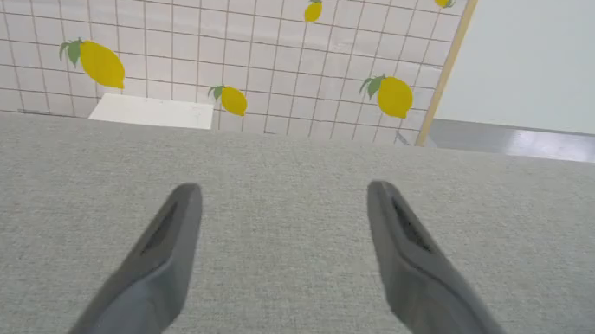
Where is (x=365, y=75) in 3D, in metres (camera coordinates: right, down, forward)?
(0.134, -0.185, 0.860)

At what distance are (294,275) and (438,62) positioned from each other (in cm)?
74.7

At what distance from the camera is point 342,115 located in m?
0.91

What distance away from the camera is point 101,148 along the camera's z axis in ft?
1.00

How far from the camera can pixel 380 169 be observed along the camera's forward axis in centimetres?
34.7

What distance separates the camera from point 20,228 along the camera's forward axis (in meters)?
0.22

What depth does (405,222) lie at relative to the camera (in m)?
0.10

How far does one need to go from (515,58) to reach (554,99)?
0.616ft

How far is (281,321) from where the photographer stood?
20.1 cm

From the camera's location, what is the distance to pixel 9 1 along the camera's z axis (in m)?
0.70

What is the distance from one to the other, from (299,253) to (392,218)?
6.00 inches

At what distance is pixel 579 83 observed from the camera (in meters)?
1.13

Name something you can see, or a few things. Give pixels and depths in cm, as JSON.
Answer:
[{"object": "lemon-printed grid wall", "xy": [106, 0], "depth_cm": 72.1}]

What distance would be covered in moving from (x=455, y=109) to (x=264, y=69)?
1.867 feet

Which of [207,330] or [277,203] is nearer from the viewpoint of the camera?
[207,330]

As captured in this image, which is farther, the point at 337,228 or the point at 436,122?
the point at 436,122

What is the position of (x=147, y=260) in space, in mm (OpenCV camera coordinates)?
(-29, 18, 80)
